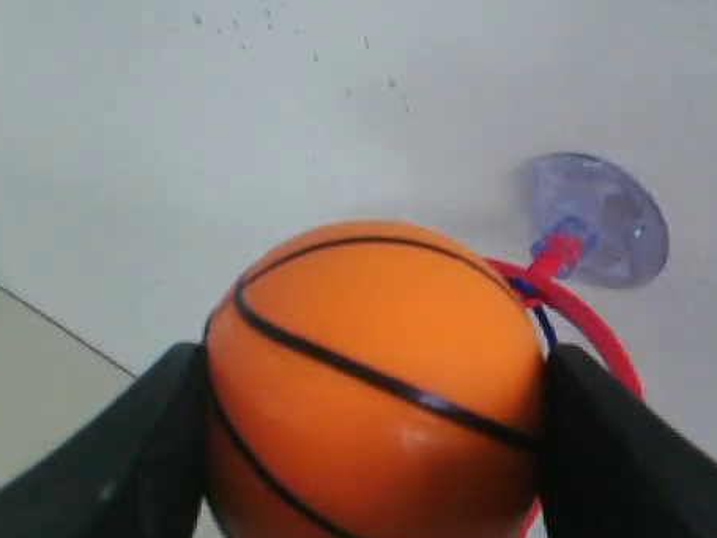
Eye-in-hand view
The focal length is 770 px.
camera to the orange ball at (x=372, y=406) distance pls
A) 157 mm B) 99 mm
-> B
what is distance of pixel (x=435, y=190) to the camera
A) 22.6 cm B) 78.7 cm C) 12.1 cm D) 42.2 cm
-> A
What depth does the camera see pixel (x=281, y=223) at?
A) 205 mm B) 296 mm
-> B
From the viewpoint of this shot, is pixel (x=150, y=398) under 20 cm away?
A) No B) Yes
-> B
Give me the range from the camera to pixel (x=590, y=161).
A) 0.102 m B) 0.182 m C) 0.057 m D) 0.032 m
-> B
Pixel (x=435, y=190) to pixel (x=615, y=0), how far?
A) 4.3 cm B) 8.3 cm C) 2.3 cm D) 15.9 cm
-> B
